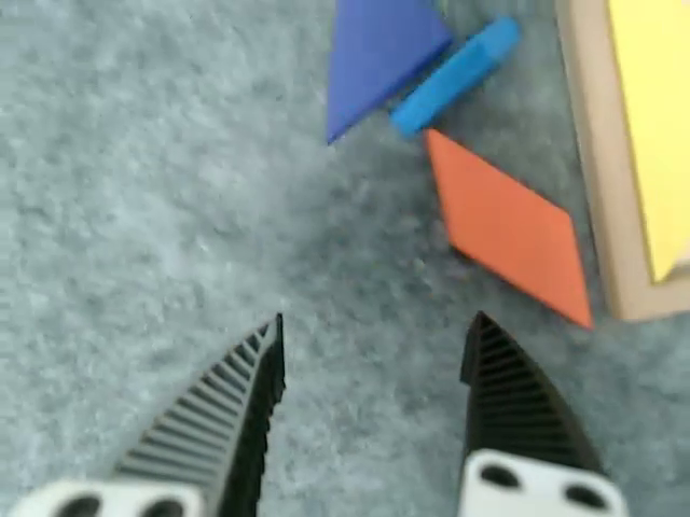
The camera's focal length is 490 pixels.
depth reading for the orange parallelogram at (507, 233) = 0.14 m.
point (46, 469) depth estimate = 0.16 m.
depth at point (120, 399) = 0.16 m.
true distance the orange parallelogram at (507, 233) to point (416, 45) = 0.06 m.
